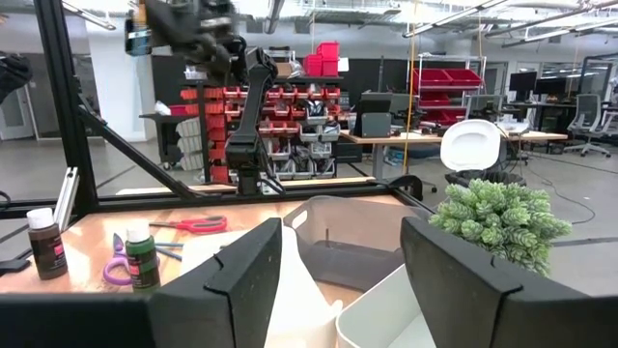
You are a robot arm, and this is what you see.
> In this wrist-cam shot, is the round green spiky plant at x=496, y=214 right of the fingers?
Yes
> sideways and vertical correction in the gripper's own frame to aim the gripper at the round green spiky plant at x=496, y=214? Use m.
Right: 0.213 m and down: 0.117 m
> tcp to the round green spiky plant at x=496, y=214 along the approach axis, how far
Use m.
Approximately 0.235 m
